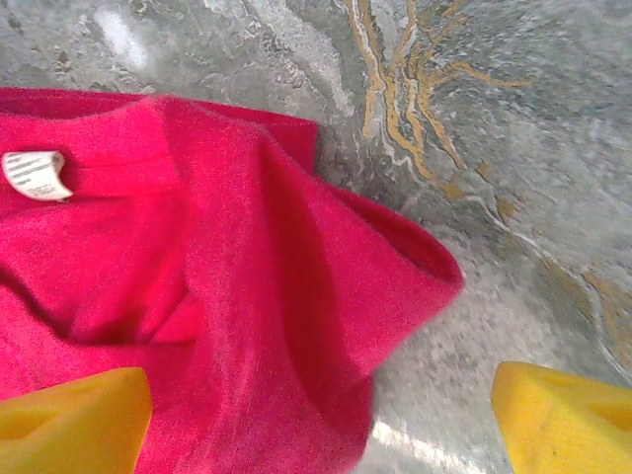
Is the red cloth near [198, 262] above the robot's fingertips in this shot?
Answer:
Yes.
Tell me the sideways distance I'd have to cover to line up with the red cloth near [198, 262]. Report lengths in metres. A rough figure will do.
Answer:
About 0.03 m left, I think.
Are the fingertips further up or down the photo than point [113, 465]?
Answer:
In the photo, the fingertips appear further up.
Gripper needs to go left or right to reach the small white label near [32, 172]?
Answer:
left
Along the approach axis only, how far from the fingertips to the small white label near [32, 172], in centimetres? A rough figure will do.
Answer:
I'd say 6 cm.
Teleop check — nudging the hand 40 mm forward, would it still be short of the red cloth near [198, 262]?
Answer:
No
